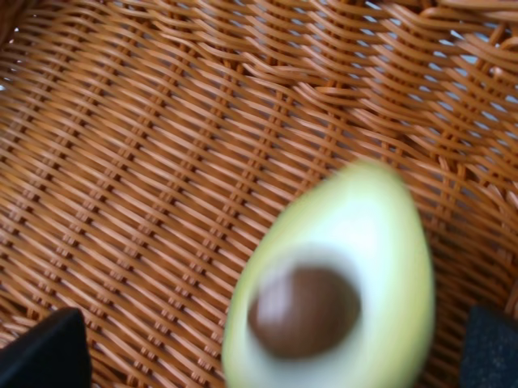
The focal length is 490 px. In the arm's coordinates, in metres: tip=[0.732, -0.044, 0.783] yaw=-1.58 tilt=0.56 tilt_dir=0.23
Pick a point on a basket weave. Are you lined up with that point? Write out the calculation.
Basket weave: pixel (162, 145)
Where the gripper would land: (294, 305)
Gap right in the picture ≈ -0.054 m
Gap up in the picture ≈ 0.064 m
Picture right, in the arm's axes = (cos(yaw), sin(yaw)) = (cos(-1.58), sin(-1.58)) = (-0.009, -1.000)
Picture up, in the arm's axes = (-sin(yaw), cos(yaw)) = (1.000, -0.009)
Move = gap right × picture right + gap up × picture up = -0.054 × (-0.009, -1.000) + 0.064 × (1.000, -0.009) = (0.064, 0.053) m
Goal = tip + move = (0.732, -0.044) + (0.064, 0.053) = (0.796, 0.009) m
Length of the move = √(0.064² + 0.053²) = 0.083 m
Lined up (within 0.02 m)? 0.083 ≥ 0.02, so no
